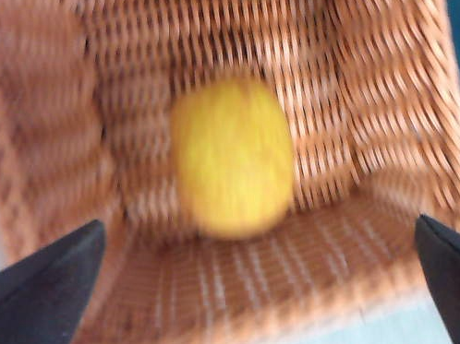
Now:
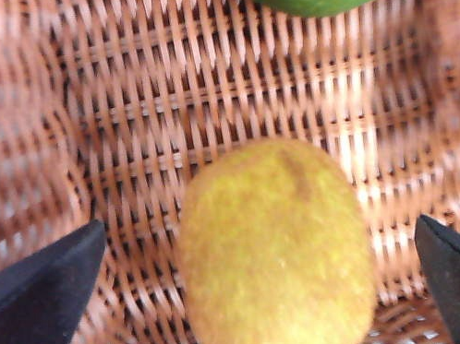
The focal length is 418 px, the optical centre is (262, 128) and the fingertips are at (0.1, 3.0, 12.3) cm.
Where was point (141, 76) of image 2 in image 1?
[139, 40]
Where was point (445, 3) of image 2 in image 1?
out of view
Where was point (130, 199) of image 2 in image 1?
[130, 130]
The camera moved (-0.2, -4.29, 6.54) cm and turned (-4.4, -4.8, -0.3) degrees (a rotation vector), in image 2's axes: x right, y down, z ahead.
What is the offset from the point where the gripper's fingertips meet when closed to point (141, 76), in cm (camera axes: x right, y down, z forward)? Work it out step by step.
Same point in image 1: (139, 40)
Lens distortion: small
Without the rotation = (139, 40) rotated by (4.4, 4.8, 0.3) degrees = (175, 8)
Disparity in y = 8 - 76 = -68 px
Pixels from centre = 8 - 128 = -120 px
Depth = (focal length · move down - pixels from centre · move ahead) / disparity = (418 · (-4.29) - (-120) · 6.54) / (-68) = (-1793.22 - (-784.8)) / (-68) = -1008.42 / (-68) = 14.8 cm
Right of the camera = (x - centre x) · depth / focal length = (141 - 262) · 14.8 / 418 = -4.3 cm
Down from the camera = (y - centre y) · depth / focal length = (76 - 128) · 14.8 / 418 = -1.8 cm
From the fingertips = (right, down, depth) - fingertips = (-4.3, -1.8, 14.8) - (0.1, 3.0, 12.3) = (-4.4, -4.8, 2.5) cm
Between the fingers? no
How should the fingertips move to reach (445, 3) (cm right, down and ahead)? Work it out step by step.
Same point in image 1: out of view, so can't triangulate
Estimated depth ≈ 14.1 cm
Right of the camera = (x - centre x) · depth / focal length = (445 - 262) · 14.1 / 418 = 6.2 cm
Down from the camera = (y - centre y) · depth / focal length = (3 - 128) · 14.1 / 418 = -4.2 cm
From the fingertips = (right, down, depth) - fingertips = (6.2, -4.2, 14.1) - (0.1, 3.0, 12.3) = (6.1, -7.2, 1.8) cm
Between the fingers? no
